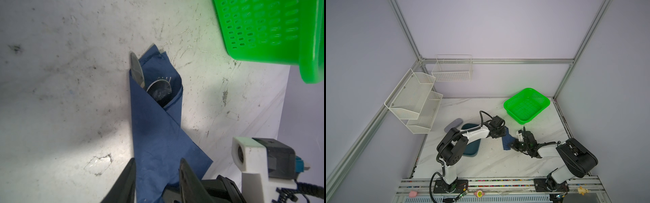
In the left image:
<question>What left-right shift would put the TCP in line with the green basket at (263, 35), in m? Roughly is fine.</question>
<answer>right: 0.12 m</answer>
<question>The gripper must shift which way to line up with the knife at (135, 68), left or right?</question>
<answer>left</answer>
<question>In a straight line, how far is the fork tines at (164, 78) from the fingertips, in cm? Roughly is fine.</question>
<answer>9 cm</answer>
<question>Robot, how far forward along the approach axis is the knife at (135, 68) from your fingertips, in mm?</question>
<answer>58 mm</answer>
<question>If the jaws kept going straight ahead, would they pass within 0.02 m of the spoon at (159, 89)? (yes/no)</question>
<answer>no</answer>
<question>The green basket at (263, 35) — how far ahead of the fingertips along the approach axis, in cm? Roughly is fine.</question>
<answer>9 cm</answer>
